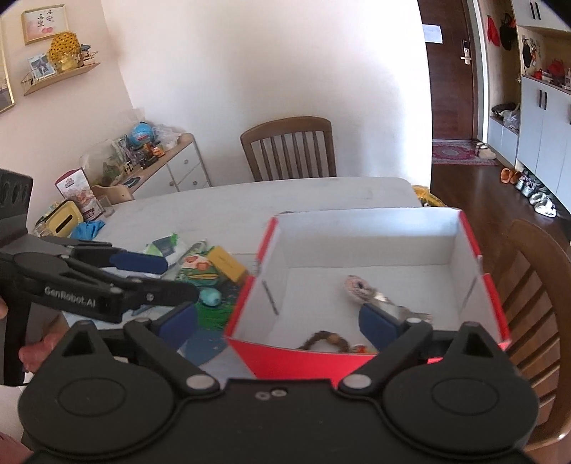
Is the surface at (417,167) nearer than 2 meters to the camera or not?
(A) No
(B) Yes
(B)
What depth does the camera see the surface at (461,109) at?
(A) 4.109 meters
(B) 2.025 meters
(B)
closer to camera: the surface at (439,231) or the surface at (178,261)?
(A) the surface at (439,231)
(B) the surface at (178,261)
(A)
